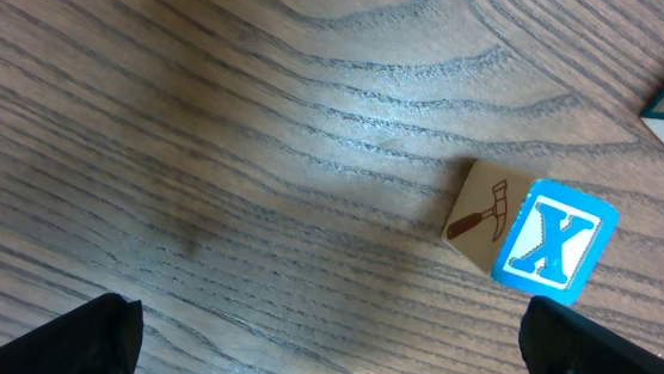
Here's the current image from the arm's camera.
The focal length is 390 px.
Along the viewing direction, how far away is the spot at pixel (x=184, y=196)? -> About 120 millimetres.
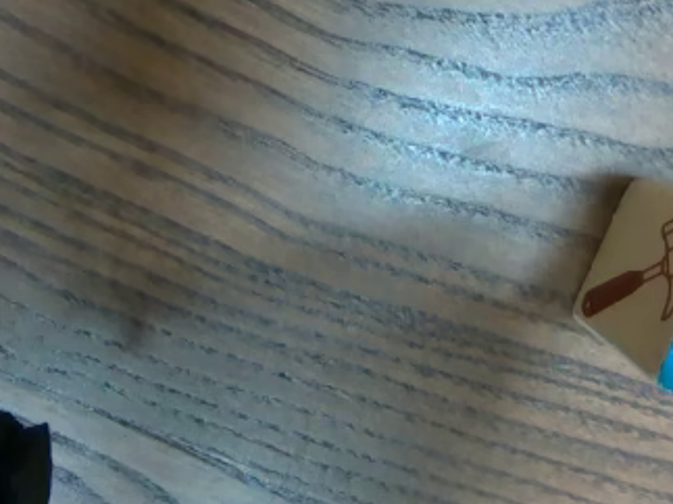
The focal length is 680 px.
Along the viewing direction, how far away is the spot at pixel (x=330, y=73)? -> About 119 millimetres.
